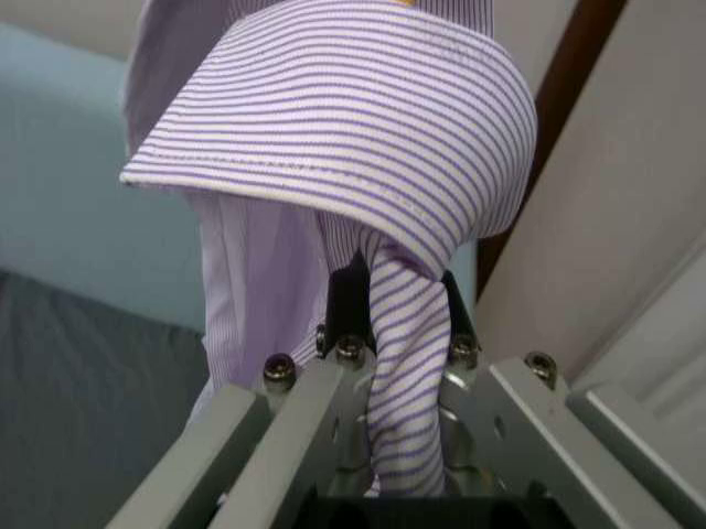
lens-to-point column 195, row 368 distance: 30.0 inches
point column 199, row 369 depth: 30.0 inches
